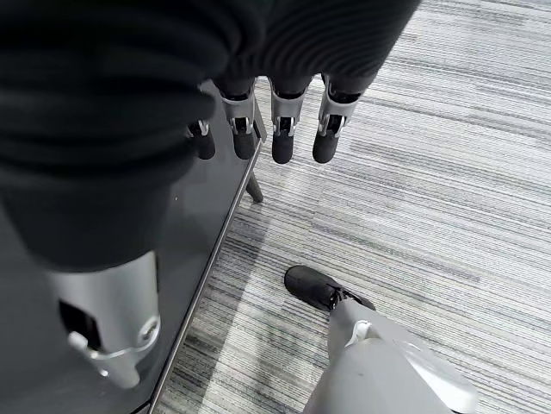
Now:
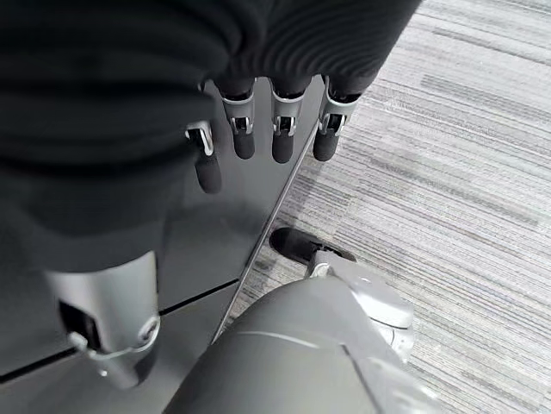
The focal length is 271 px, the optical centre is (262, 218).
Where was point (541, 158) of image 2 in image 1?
[473, 212]
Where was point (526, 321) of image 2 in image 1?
[485, 387]
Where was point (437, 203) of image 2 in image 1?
[379, 265]
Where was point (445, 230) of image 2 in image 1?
[390, 293]
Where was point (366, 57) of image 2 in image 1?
on the gripper
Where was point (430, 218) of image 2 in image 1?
[374, 281]
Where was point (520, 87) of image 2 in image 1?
[443, 145]
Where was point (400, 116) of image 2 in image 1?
[334, 180]
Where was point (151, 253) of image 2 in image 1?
on the gripper
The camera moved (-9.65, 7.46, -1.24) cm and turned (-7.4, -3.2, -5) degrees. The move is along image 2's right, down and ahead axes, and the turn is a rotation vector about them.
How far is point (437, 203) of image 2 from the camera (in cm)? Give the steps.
Same point in image 1: (379, 265)
Lens distortion: small
Without the rotation = (379, 265) rotated by (7.4, 3.2, 5) degrees = (392, 241)
Parallax in x = 392 - 437 = -45 px
Pixels from centre = 392 - 262 = 130 px
Depth = (focal length * move right - pixels from centre * move ahead) / parallax = (271 * (-9.65) - 130 * (-1.24)) / (-45) = (-2615.15 - (-161.2)) / (-45) = -2453.95 / (-45) = 54.5 cm
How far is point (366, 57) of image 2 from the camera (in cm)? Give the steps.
Same point in image 1: it moves with the camera, so can't triangulate
Depth: about 7.4 cm
